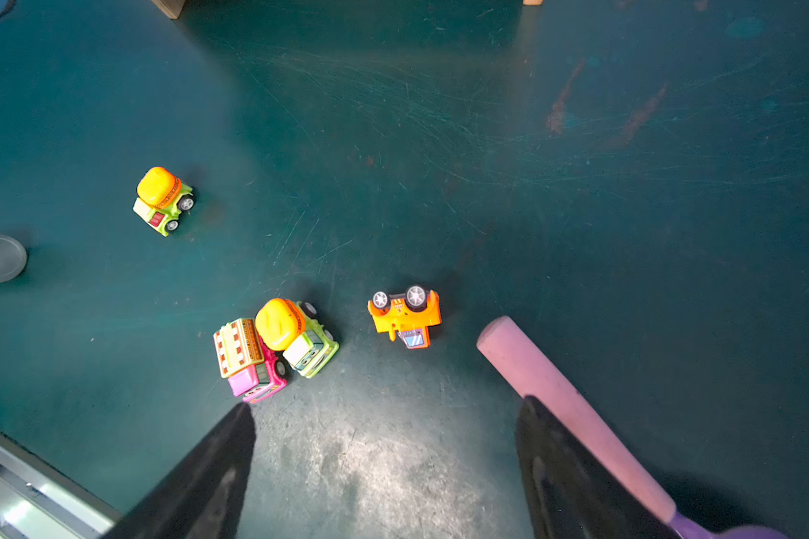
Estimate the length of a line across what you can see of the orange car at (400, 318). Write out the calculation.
Actual span ≈ 4.1 cm
Endpoints: (374, 321), (440, 314)
Span in pixels = √((440 - 374)² + (321 - 314)²) = 66 px
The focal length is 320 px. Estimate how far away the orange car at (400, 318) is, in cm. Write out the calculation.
Depth = focal length × actual span / span in pixels = 320 × 4.1 / 66 = 19.9 cm
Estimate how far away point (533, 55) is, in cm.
24.1
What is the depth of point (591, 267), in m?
0.197
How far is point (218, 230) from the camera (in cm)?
28.2
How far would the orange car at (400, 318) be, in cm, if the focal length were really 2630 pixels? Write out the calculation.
Depth = focal length × actual span / span in pixels = 2630 × 4.1 / 66 = 163.4 cm
